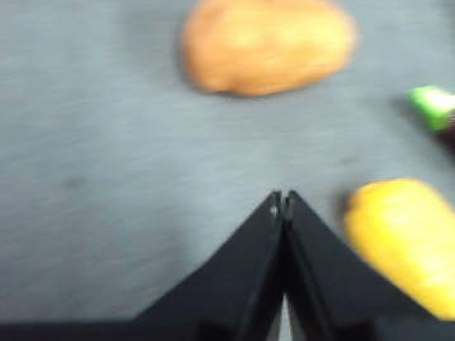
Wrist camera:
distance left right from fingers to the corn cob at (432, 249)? 6.8 cm to the right.
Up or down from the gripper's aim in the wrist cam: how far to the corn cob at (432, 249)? 8.5 cm down.
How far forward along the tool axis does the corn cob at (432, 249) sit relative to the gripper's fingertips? 10.4 cm.
